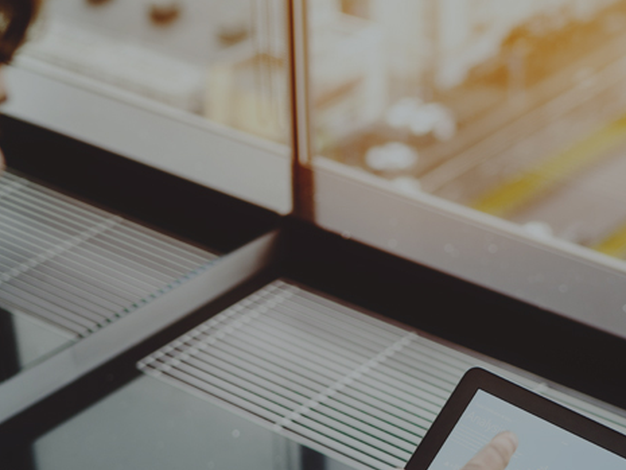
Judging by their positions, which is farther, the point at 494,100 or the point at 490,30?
the point at 494,100

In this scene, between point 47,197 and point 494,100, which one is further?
point 494,100

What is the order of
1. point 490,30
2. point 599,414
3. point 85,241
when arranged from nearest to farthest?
1. point 599,414
2. point 85,241
3. point 490,30

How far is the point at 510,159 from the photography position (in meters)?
19.3

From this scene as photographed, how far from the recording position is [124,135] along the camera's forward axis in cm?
295

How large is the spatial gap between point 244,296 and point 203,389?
1.09ft

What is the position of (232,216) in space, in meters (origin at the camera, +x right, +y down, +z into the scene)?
(-0.18, -0.04, 2.79)

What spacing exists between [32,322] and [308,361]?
0.56 m

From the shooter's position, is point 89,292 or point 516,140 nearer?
point 89,292

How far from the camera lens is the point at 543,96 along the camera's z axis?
19999mm

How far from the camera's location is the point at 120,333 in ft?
8.18

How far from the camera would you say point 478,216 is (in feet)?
8.88

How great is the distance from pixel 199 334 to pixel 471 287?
0.56m

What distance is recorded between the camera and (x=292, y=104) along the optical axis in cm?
277

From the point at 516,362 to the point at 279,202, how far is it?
0.66 metres

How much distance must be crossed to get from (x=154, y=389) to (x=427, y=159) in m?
14.9

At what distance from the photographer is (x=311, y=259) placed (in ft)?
8.99

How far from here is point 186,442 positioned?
2247 mm

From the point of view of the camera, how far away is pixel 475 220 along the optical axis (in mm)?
2687

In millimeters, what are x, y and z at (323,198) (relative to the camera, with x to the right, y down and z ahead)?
(23, -79, 2778)

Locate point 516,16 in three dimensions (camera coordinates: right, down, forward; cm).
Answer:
(242, -259, 1531)

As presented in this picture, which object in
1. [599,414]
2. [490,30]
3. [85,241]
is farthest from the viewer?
[490,30]

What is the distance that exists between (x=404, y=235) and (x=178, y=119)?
0.70 m
